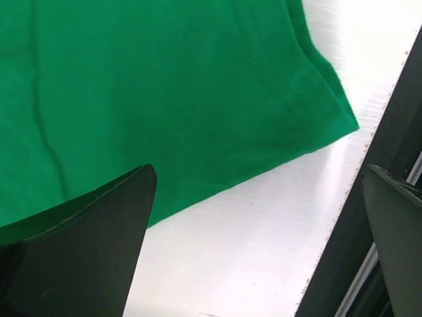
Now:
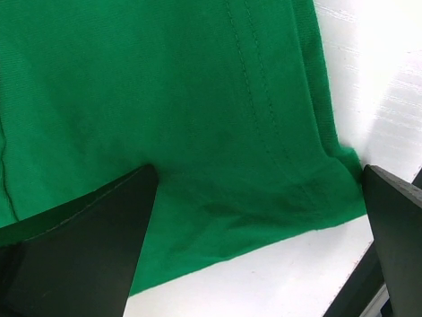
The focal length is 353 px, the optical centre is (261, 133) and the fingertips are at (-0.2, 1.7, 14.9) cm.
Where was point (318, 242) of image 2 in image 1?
[311, 165]
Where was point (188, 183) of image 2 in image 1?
[190, 109]
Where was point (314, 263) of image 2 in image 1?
[309, 191]
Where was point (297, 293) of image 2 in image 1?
[295, 226]
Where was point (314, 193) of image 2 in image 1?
[300, 112]
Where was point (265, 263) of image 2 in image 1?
[265, 191]
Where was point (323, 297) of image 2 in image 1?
[320, 232]
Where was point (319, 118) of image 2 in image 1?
[294, 22]
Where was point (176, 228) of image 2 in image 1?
[182, 155]
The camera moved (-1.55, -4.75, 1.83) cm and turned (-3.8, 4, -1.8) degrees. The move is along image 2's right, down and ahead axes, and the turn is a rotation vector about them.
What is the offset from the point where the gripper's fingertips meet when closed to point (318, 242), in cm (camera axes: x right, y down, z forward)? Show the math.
Same point in image 1: (311, 165)
Lens distortion: small
Corrected for the turn = (311, 165) rotated by (3.8, -4, 1.8) degrees = (285, 143)
Parallax in y = 143 − 242 = -99 px
Pixels from centre = 143 − 133 = 10 px
Depth = (focal length × move down − pixels from centre × move ahead) / parallax = (353 × (-4.75) − 10 × 1.83) / (-99) = (-1676.75 − 18.3) / (-99) = -1695.05 / (-99) = 17.1 cm
Right of the camera = (x − centre x) × depth / focal length = (318 − 261) × 17.1 / 353 = 2.8 cm
Down from the camera = (y − centre y) × depth / focal length = (242 − 133) × 17.1 / 353 = 5.3 cm
From the fingertips = (right, down, depth) − fingertips = (2.8, 5.3, 17.1) − (-0.2, 1.7, 14.9) = (3.0, 3.6, 2.2) cm
Between the fingers? no
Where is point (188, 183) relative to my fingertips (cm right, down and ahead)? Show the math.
Same point in image 1: (190, 109)
Lens distortion: small
Corrected for the turn = (190, 109) rotated by (3.8, -4, 1.8) degrees = (165, 82)
Parallax in y = 82 − 183 = -101 px
Pixels from centre = 82 − 133 = -51 px
Depth = (focal length × move down − pixels from centre × move ahead) / parallax = (353 × (-4.75) − (-51) × 1.83) / (-101) = (-1676.75 − (-93.33)) / (-101) = -1583.42 / (-101) = 15.7 cm
Right of the camera = (x − centre x) × depth / focal length = (188 − 261) × 15.7 / 353 = -3.2 cm
Down from the camera = (y − centre y) × depth / focal length = (183 − 133) × 15.7 / 353 = 2.2 cm
From the fingertips = (right, down, depth) − fingertips = (-3.2, 2.2, 15.7) − (-0.2, 1.7, 14.9) = (-3.0, 0.5, 0.8) cm
Between the fingers? maybe
